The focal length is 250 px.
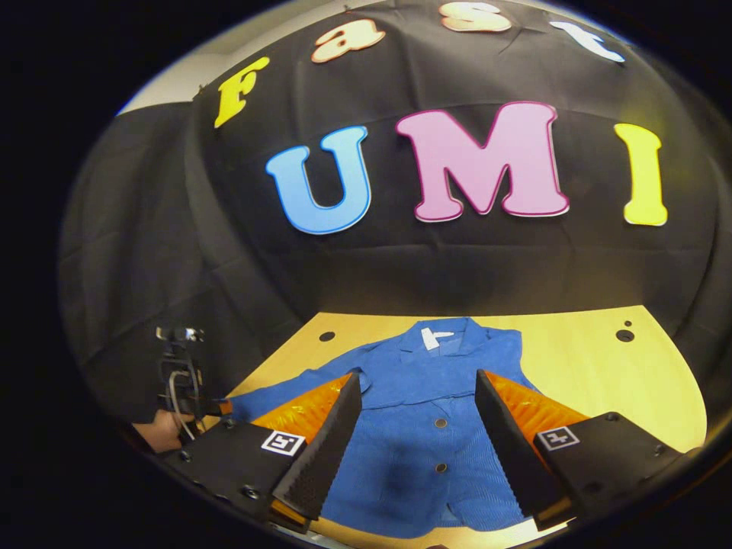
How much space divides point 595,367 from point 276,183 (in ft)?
3.265

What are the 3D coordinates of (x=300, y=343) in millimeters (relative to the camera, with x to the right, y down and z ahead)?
(-220, 246, 740)

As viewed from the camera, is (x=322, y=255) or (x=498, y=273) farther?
(x=322, y=255)

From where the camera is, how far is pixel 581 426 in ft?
0.149

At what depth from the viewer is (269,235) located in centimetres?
78.8

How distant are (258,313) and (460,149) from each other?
947 mm

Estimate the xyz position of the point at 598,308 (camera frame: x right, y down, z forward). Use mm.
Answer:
(657, 110, 455)

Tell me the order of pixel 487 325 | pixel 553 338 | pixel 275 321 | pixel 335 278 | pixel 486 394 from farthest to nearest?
pixel 275 321 > pixel 335 278 > pixel 487 325 > pixel 553 338 > pixel 486 394

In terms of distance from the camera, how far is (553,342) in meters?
0.432

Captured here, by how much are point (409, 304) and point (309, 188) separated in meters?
0.488

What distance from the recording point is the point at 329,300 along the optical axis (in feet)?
2.826

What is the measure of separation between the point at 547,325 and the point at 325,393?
2.056ft

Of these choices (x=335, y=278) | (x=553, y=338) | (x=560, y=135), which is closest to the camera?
(x=560, y=135)

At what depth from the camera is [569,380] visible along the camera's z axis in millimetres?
312

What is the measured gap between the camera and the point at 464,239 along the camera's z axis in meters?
0.541

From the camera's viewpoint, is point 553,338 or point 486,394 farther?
point 553,338

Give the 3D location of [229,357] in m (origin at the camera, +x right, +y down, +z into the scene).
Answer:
(-0.642, 0.410, 0.925)

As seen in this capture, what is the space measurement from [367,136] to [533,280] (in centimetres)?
59.1

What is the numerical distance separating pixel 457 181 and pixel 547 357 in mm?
498

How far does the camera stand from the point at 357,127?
0.508 m

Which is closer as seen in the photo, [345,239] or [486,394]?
[486,394]

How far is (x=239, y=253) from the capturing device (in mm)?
849

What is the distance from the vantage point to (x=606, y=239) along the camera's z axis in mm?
362
